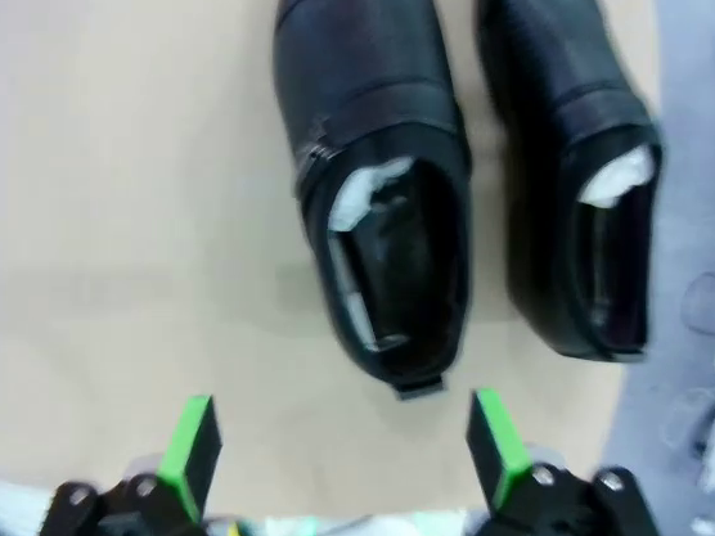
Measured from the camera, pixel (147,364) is 29.3 centimetres away.
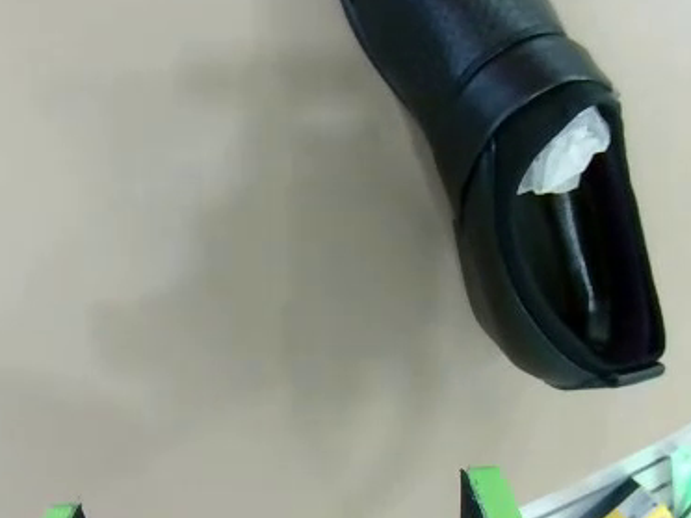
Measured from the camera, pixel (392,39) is 27.1 centimetres away.
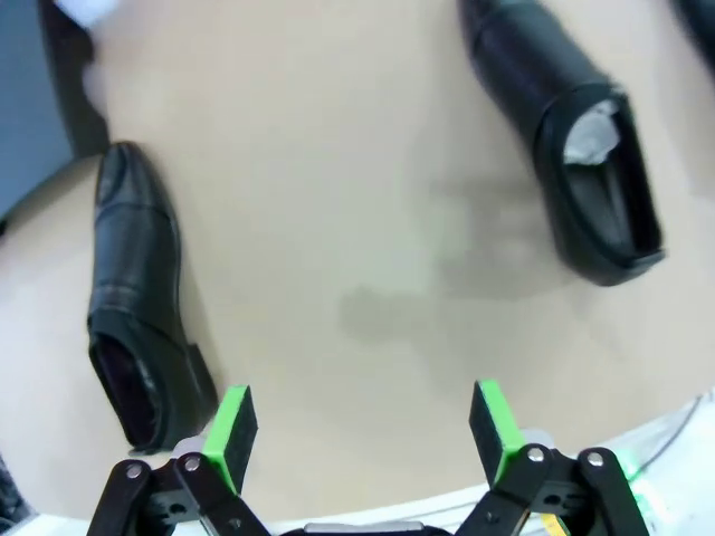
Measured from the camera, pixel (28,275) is 38.3 centimetres away.
